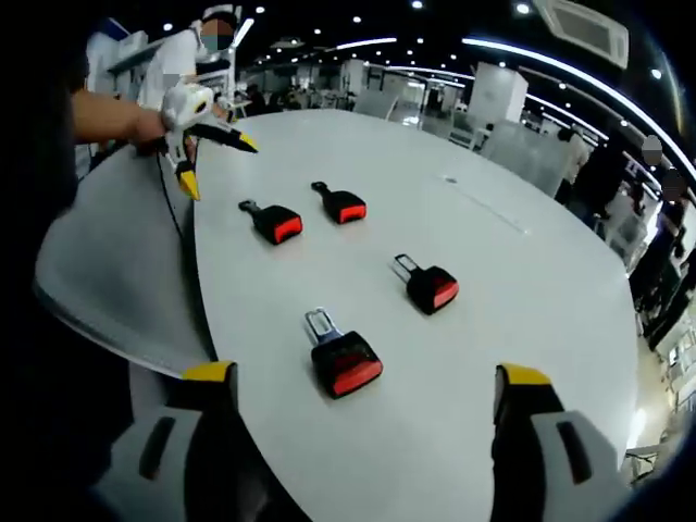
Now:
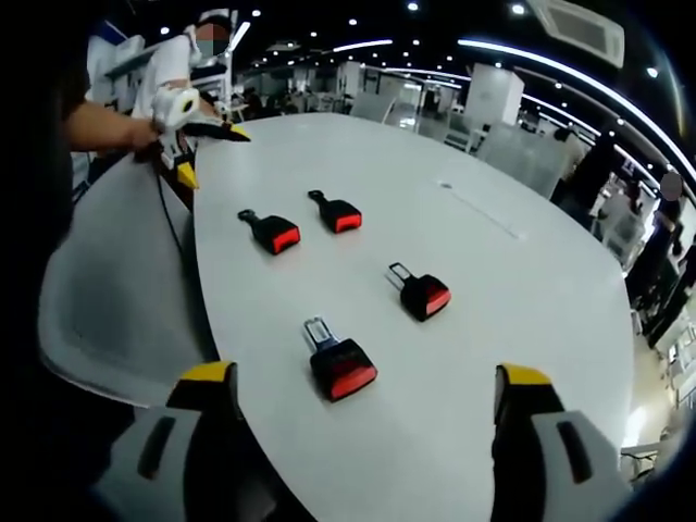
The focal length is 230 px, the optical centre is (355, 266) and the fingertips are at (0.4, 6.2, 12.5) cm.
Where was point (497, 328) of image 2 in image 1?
[504, 323]
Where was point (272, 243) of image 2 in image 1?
[273, 232]
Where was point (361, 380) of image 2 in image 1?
[365, 375]
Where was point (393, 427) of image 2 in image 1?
[398, 426]
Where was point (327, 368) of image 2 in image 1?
[329, 363]
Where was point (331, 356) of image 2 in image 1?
[333, 349]
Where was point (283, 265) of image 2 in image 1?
[284, 255]
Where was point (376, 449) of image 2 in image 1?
[381, 450]
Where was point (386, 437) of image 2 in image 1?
[392, 437]
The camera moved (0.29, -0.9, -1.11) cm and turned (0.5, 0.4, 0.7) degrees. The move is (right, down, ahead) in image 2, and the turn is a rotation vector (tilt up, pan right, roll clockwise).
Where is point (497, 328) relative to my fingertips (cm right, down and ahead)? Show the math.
Match in image 1: (504, 323)
Lens distortion: too large to triangulate
Depth ≈ 25.2 cm
Right of the camera ≈ 18.6 cm
Down from the camera ≈ 8.2 cm
From the fingertips = (right, down, depth) − fingertips = (18.6, 8.2, 25.2) − (0.4, 6.2, 12.5) = (18.2, 2.0, 12.7) cm
Would closing now pinch that exact spot? no
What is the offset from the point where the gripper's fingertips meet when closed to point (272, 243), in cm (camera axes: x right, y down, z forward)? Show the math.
Match in image 1: (273, 232)
Lens distortion: small
Without the rotation = (273, 232) rotated by (-0.5, -0.4, -0.7) degrees = (271, 235)
Shift in y = 235 − 243 = -8 px, too small to triangulate
Depth ≈ 29.7 cm
Right of the camera ≈ -11.2 cm
Down from the camera ≈ -3.2 cm
From the fingertips = (right, down, depth) − fingertips = (-11.2, -3.2, 29.7) − (0.4, 6.2, 12.5) = (-11.6, -9.4, 17.2) cm
Would closing now pinch that exact spot? no
